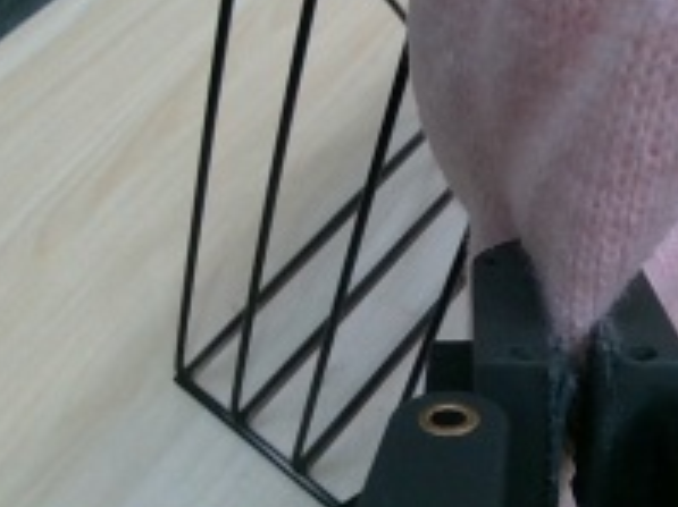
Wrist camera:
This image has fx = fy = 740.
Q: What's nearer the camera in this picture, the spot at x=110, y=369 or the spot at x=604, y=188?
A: The spot at x=604, y=188
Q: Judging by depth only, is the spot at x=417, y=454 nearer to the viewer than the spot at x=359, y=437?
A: Yep
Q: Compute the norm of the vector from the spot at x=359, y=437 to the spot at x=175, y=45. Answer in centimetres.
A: 23.8 centimetres
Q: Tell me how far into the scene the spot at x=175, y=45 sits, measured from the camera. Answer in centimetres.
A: 41.7 centimetres
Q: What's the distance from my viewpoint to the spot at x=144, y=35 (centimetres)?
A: 42.3 centimetres
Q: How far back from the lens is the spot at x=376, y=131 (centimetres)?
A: 37.2 centimetres
